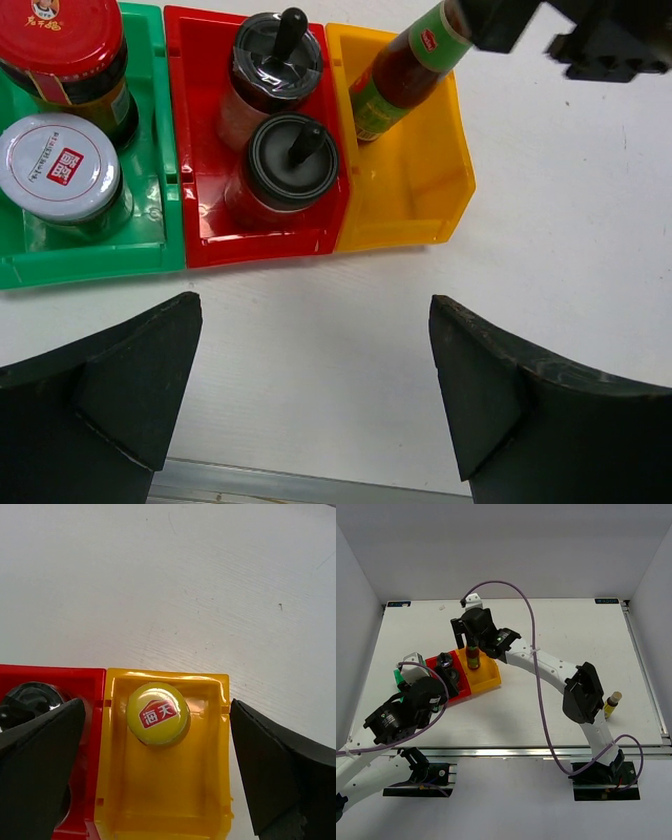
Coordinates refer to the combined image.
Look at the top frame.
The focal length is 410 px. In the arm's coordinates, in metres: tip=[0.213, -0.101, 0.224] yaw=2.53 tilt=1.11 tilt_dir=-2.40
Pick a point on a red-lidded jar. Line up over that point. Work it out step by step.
Red-lidded jar: pixel (60, 37)
Spot straight below the gripper: (221, 317)
Gap right in the image ≈ -0.106 m
Gap up in the image ≈ 0.132 m
Image right, in the arm's axes = (cos(yaw), sin(yaw)) = (cos(2.53), sin(2.53)) = (-0.819, 0.574)
Image up, in the arm's axes = (-sin(yaw), cos(yaw)) = (-0.574, -0.819)
Move = gap right × image right + gap up × image up = -0.106 × (-0.819, 0.574) + 0.132 × (-0.574, -0.819) = (0.011, -0.169) m
Goal = tip + move = (0.213, -0.101) + (0.011, -0.169) = (0.224, -0.270) m
Length of the move = √(0.011² + (-0.169)²) = 0.169 m
Lined up before moving (within 0.02 m)? 0.169 ≥ 0.02, so no
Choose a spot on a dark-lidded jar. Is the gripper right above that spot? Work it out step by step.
Dark-lidded jar: pixel (292, 160)
Spot straight below the gripper: (221, 317)
Gap right in the image ≈ 0.020 m
Gap up in the image ≈ 0.095 m
Image right, in the arm's axes = (cos(yaw), sin(yaw)) = (cos(2.53), sin(2.53)) = (-0.819, 0.574)
Image up, in the arm's axes = (-sin(yaw), cos(yaw)) = (-0.574, -0.819)
Move = gap right × image right + gap up × image up = 0.020 × (-0.819, 0.574) + 0.095 × (-0.574, -0.819) = (-0.071, -0.066) m
Goal = tip + move = (0.213, -0.101) + (-0.071, -0.066) = (0.142, -0.167) m
Length of the move = √((-0.071)² + (-0.066)²) = 0.097 m
Lined up (within 0.02 m)? 0.097 ≥ 0.02, so no
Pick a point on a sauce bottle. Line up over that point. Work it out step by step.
Sauce bottle: pixel (401, 79)
Spot straight below the gripper: (221, 317)
Gap right in the image ≈ 0.105 m
Gap up in the image ≈ 0.175 m
Image right, in the arm's axes = (cos(yaw), sin(yaw)) = (cos(2.53), sin(2.53)) = (-0.819, 0.574)
Image up, in the arm's axes = (-sin(yaw), cos(yaw)) = (-0.574, -0.819)
Move = gap right × image right + gap up × image up = 0.105 × (-0.819, 0.574) + 0.175 × (-0.574, -0.819) = (-0.186, -0.083) m
Goal = tip + move = (0.213, -0.101) + (-0.186, -0.083) = (0.027, -0.184) m
Length of the move = √((-0.186)² + (-0.083)²) = 0.204 m
Lined up before moving (within 0.02 m)? 0.204 ≥ 0.02, so no
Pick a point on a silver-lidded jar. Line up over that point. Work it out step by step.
Silver-lidded jar: pixel (58, 166)
Spot straight below the gripper: (221, 317)
Gap right in the image ≈ -0.109 m
Gap up in the image ≈ 0.080 m
Image right, in the arm's axes = (cos(yaw), sin(yaw)) = (cos(2.53), sin(2.53)) = (-0.819, 0.574)
Image up, in the arm's axes = (-sin(yaw), cos(yaw)) = (-0.574, -0.819)
Move = gap right × image right + gap up × image up = -0.109 × (-0.819, 0.574) + 0.080 × (-0.574, -0.819) = (0.043, -0.128) m
Goal = tip + move = (0.213, -0.101) + (0.043, -0.128) = (0.256, -0.229) m
Length of the move = √(0.043² + (-0.128)²) = 0.135 m
Lined up before moving (within 0.02 m)? 0.135 ≥ 0.02, so no
